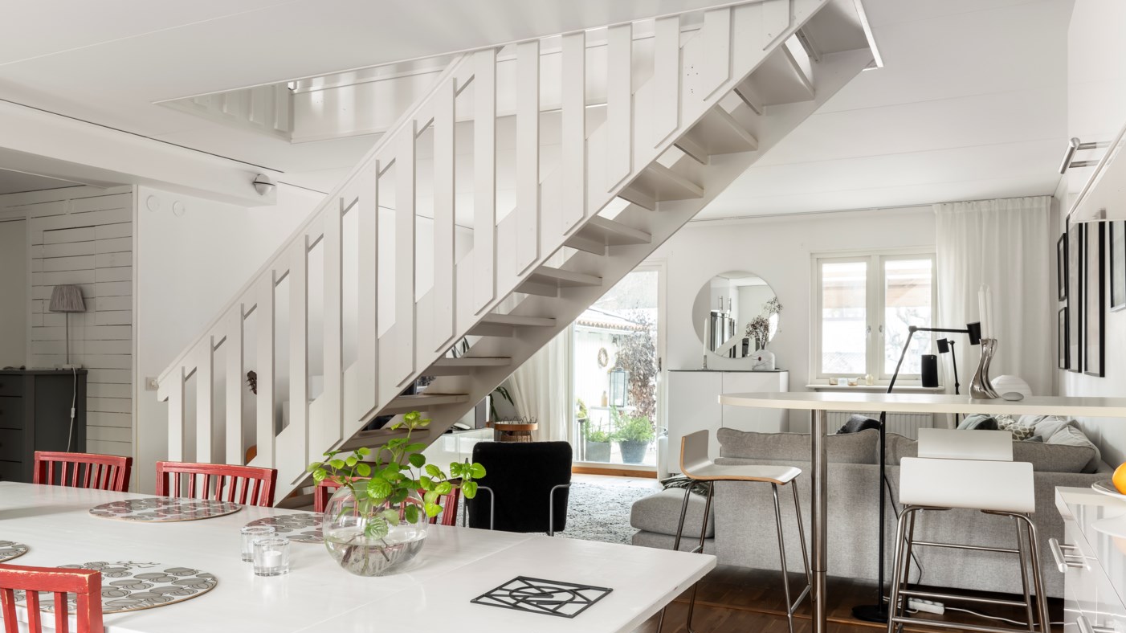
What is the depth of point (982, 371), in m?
2.93
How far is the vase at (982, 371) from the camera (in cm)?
298.0
